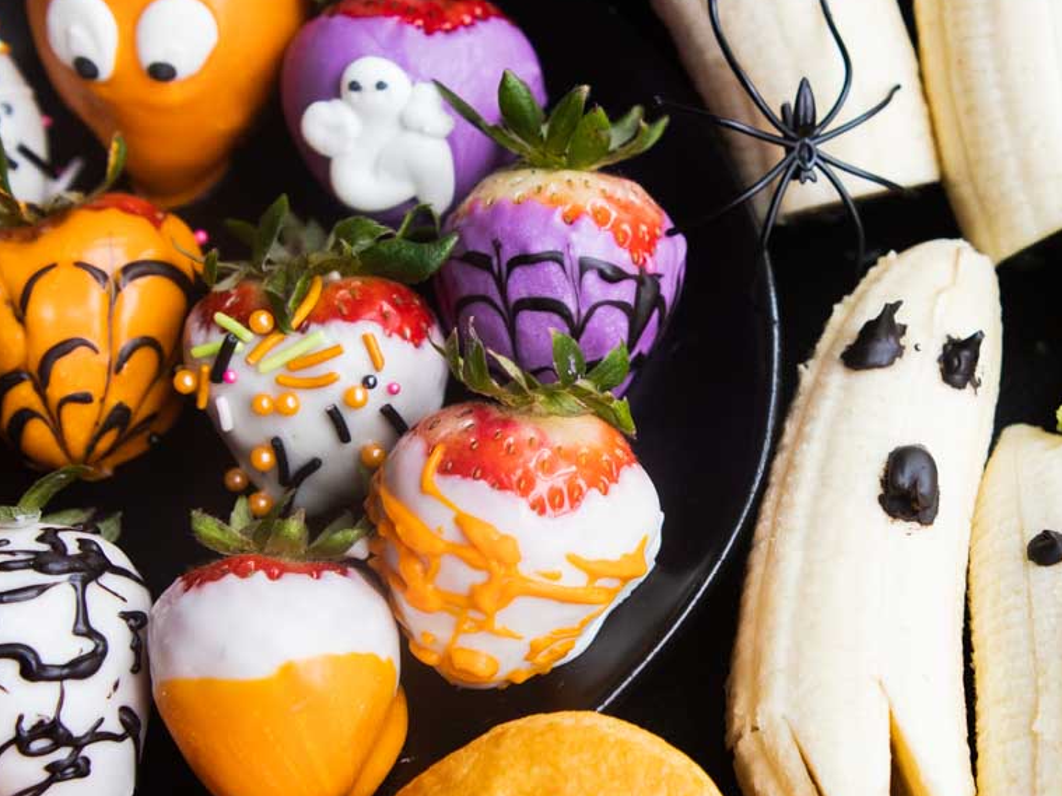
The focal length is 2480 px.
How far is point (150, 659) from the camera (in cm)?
31.3
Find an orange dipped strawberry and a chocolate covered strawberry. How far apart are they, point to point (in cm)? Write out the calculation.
Orange dipped strawberry: at (164, 16), depth ≈ 33.5 cm
Chocolate covered strawberry: at (515, 518), depth ≈ 30.3 cm
Offset in the image plane ≈ 8.6 cm
Depth offset = 33.5 − 30.3 = 3.2 cm
Total distance = √(offset in the image plane² + depth offset²) = √(8.6² + 3.2²) = 9.2 cm
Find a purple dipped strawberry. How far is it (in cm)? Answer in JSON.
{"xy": [399, 72], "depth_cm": 33.4}
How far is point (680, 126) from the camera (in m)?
0.36
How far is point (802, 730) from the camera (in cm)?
32.4
